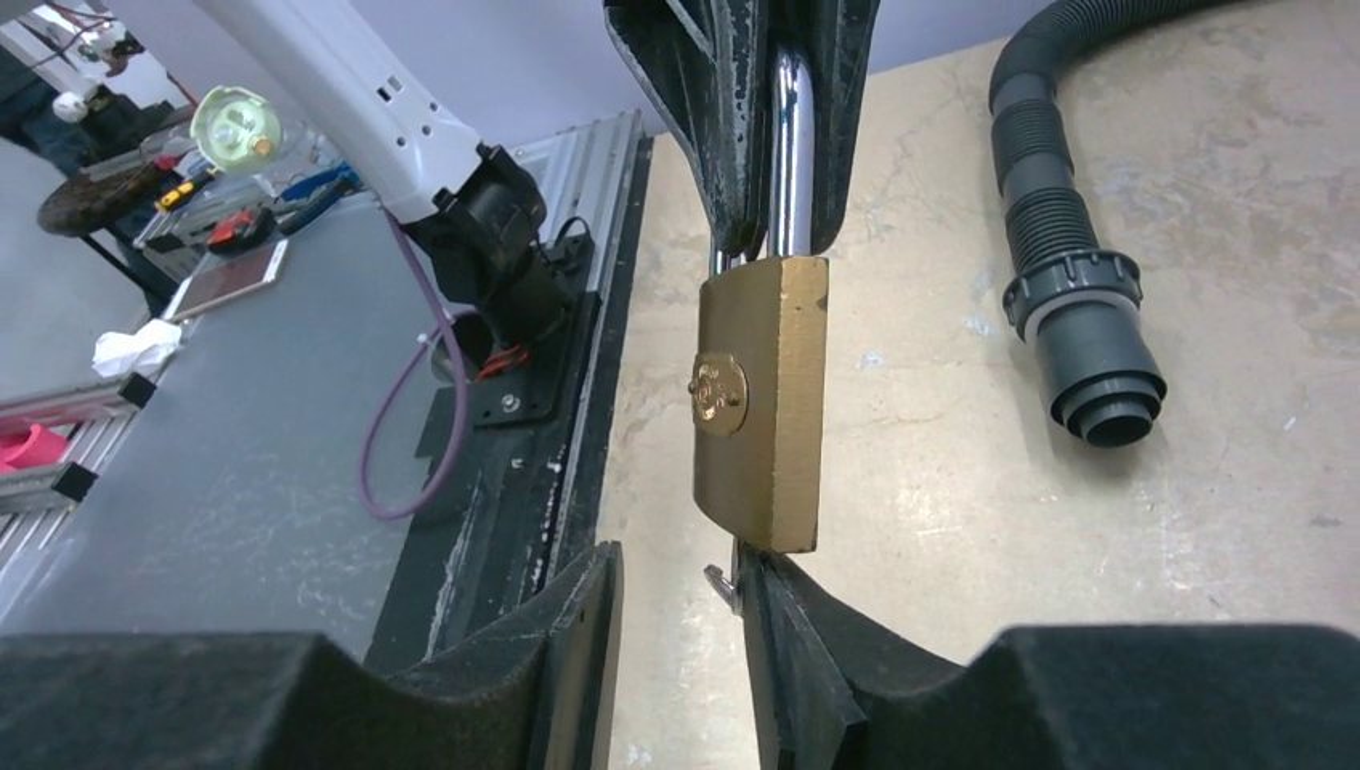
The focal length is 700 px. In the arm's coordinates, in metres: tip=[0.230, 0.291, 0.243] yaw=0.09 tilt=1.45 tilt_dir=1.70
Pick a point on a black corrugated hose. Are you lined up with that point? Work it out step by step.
Black corrugated hose: pixel (1075, 273)
Going straight down, the gripper lands: below the image
Offset right in the image: about 0.163 m
Offset up in the image: about 0.210 m
Image right, in the arm's axes = (cos(yaw), sin(yaw)) = (cos(0.09), sin(0.09)) = (0.996, 0.090)
Image up, in the arm's axes = (-sin(yaw), cos(yaw)) = (-0.090, 0.996)
Move = offset right * image right + offset up * image up = 0.163 * (0.996, 0.090) + 0.210 * (-0.090, 0.996) = (0.143, 0.224) m
New position = tip + move = (0.230, 0.291) + (0.143, 0.224) = (0.373, 0.515) m
Distance to move = sqrt(0.143^2 + 0.224^2) = 0.266 m
Lined up (within 0.02 m)? 0.266 >= 0.02, so no
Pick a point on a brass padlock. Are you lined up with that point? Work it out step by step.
Brass padlock: pixel (762, 403)
Going straight down, the gripper lands: below the image
Offset right in the image: about 0.026 m
Offset up in the image: about 0.012 m
Image right, in the arm's axes = (cos(yaw), sin(yaw)) = (cos(0.09), sin(0.09)) = (0.996, 0.090)
Image up, in the arm's axes = (-sin(yaw), cos(yaw)) = (-0.090, 0.996)
Move = offset right * image right + offset up * image up = 0.026 * (0.996, 0.090) + 0.012 * (-0.090, 0.996) = (0.025, 0.014) m
New position = tip + move = (0.230, 0.291) + (0.025, 0.014) = (0.255, 0.305) m
Distance to move = sqrt(0.025^2 + 0.014^2) = 0.029 m
Lined up (within 0.02 m)? 0.029 >= 0.02, so no
